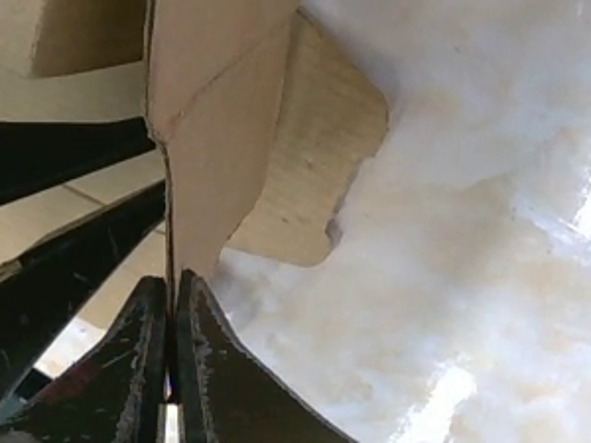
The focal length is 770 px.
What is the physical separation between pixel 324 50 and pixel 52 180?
0.077 meters

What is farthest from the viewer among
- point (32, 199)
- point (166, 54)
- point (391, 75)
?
point (32, 199)

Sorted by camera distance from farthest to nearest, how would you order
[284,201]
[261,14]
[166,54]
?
[284,201]
[261,14]
[166,54]

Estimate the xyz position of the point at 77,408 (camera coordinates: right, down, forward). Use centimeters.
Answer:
(-2.4, 2.0, 8.3)

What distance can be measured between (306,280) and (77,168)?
0.089 metres

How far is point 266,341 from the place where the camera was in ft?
0.825

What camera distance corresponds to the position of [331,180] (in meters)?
0.215

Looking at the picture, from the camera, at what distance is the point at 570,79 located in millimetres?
185

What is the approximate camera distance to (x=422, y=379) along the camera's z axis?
238 mm

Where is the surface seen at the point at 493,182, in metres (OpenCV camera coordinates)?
(0.049, -0.010, 0.202)

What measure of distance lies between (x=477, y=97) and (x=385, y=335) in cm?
7.8

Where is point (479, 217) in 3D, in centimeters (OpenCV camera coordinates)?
(4.7, -0.1, 20.8)

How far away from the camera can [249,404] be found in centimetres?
8.7

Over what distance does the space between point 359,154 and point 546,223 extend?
0.050 meters

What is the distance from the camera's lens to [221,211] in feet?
0.549

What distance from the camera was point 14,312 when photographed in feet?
0.486

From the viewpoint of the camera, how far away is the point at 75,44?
0.394 ft

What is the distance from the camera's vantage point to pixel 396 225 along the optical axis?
0.711ft

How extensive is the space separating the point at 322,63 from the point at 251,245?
2.38 inches

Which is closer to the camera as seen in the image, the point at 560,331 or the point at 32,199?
the point at 560,331

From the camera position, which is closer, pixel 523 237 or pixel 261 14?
pixel 261 14

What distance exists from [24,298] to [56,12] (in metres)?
0.065
